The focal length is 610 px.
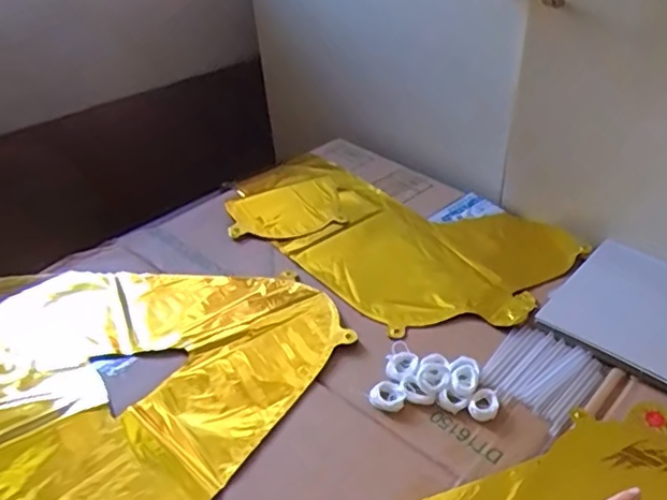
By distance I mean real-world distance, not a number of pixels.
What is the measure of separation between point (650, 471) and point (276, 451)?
28.0cm

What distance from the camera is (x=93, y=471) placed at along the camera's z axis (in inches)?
18.04

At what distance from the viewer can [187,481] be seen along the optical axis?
44.2 centimetres

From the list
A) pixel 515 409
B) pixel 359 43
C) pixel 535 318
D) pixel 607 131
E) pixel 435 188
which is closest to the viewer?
pixel 515 409

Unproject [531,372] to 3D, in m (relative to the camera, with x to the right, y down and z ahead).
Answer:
(0.167, 0.104, 0.494)

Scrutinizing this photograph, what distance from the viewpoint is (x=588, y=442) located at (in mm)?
435

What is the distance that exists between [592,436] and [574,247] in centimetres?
25.6

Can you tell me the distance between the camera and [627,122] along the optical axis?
0.618 meters

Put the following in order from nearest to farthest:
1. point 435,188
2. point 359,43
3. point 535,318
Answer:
1. point 535,318
2. point 435,188
3. point 359,43

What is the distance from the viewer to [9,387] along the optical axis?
1.762 feet

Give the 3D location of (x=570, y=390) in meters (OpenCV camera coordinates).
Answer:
(0.197, 0.116, 0.479)

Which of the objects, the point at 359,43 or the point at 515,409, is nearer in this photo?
the point at 515,409

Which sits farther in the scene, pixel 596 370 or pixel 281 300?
pixel 281 300

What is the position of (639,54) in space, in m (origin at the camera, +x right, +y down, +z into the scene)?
(0.302, -0.194, 0.583)

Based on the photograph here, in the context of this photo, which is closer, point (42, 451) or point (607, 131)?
point (42, 451)

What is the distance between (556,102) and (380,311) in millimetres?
299

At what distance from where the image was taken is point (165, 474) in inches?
17.65

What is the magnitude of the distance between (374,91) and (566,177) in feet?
2.417

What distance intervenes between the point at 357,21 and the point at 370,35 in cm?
4.4

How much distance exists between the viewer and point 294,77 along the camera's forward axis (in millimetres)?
1383

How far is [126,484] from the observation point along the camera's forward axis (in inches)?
17.49

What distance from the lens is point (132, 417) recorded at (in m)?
0.492

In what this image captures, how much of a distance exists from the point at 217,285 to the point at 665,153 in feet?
1.558
